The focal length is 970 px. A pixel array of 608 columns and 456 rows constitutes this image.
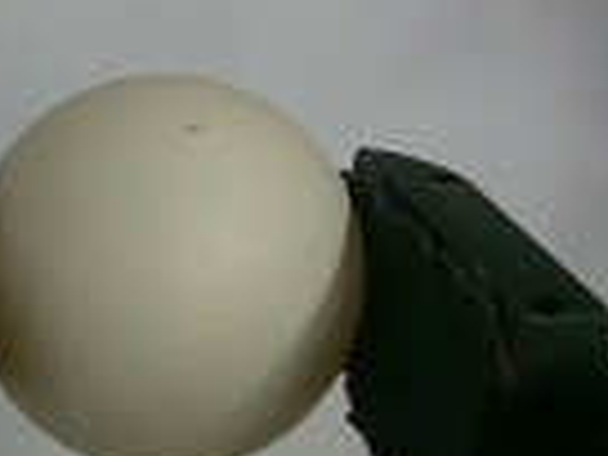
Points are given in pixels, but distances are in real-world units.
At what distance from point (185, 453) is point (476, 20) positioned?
220mm

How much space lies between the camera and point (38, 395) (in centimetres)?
8.7

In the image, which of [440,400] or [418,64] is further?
[418,64]

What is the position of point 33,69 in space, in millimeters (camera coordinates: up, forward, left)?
(41, 240, 69)

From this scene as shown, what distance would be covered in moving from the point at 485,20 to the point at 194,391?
224 millimetres

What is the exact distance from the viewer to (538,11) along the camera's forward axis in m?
0.293

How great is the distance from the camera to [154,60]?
0.825 feet

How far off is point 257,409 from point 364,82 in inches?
7.48

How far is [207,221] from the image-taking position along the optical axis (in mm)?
81

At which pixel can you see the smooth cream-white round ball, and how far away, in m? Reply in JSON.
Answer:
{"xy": [167, 270], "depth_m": 0.080}

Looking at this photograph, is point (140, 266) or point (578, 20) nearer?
point (140, 266)

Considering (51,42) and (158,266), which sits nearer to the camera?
(158,266)

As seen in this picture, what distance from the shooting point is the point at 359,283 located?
0.311 ft

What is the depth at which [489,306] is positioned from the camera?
7.9cm

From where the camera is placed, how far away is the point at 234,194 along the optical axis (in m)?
0.083

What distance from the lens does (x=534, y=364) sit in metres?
0.078

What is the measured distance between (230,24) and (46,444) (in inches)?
4.75

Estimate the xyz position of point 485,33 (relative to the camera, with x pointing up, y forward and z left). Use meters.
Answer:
(0.054, 0.285, -0.048)
